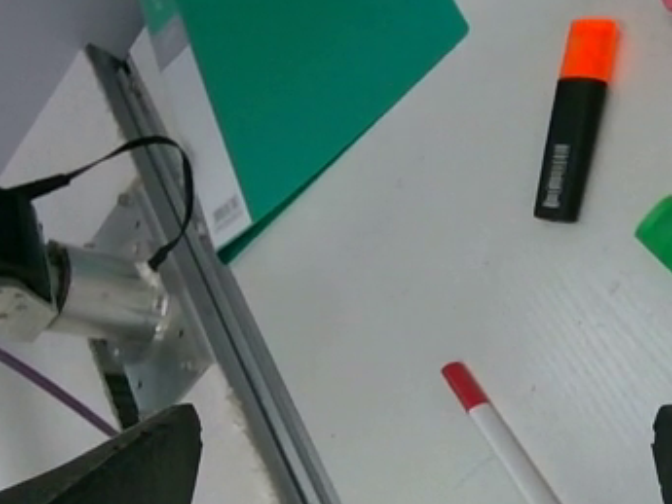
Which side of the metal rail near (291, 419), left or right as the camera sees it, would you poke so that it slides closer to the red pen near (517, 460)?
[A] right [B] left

[B] left

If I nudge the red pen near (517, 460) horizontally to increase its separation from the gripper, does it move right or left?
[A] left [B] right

[B] right

